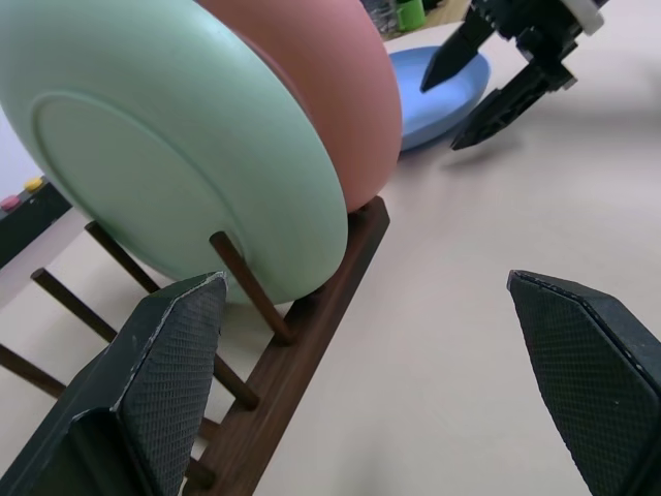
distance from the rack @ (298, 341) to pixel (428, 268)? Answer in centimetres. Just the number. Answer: 9.0
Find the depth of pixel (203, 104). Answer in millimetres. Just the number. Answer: 136
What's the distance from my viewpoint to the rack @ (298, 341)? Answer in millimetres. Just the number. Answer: 220
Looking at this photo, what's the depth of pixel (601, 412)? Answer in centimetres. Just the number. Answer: 6.7
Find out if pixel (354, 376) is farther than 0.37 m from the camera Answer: no
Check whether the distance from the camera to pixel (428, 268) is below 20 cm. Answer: no
